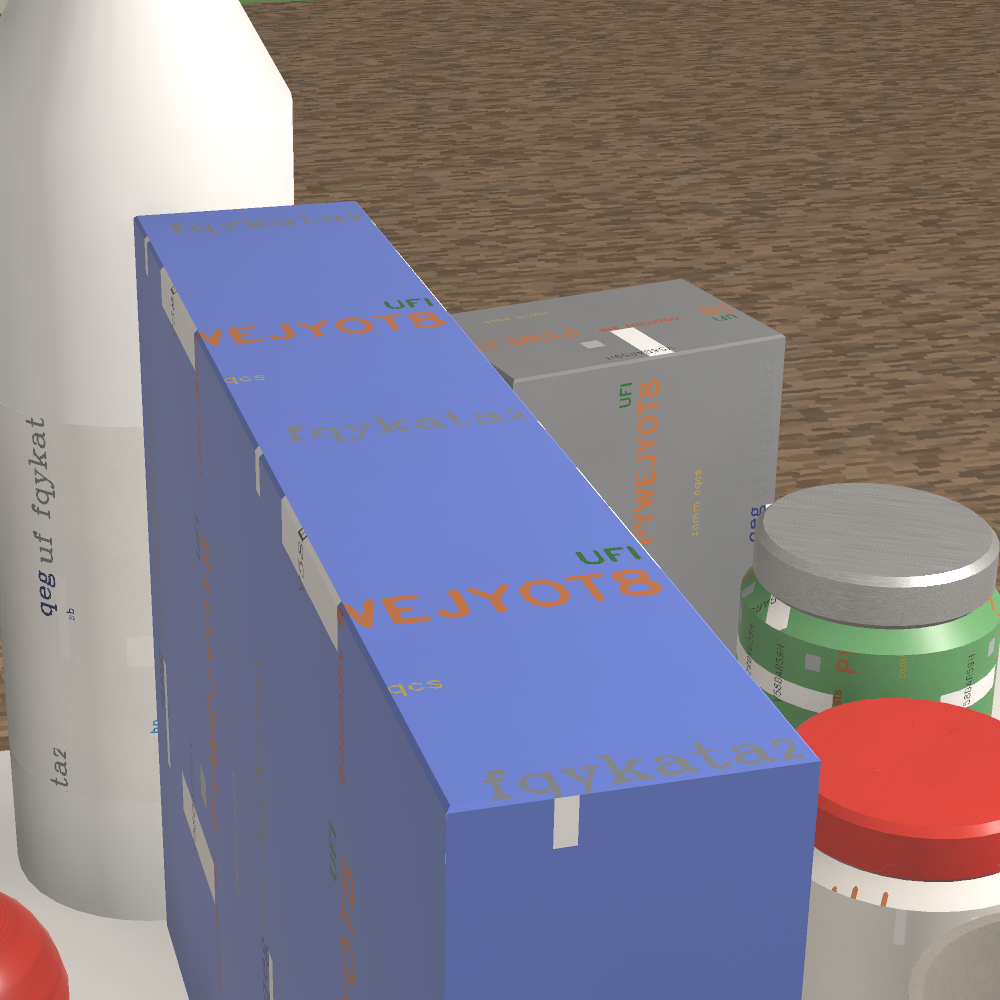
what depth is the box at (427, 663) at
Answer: 37.9 centimetres
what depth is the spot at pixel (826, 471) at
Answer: 274.5 centimetres
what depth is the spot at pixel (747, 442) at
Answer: 69.2 centimetres
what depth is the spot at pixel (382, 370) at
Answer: 50.1 centimetres
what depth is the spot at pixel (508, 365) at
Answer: 65.7 centimetres
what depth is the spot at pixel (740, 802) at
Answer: 35.3 centimetres
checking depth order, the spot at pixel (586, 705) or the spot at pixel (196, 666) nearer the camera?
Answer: the spot at pixel (586, 705)
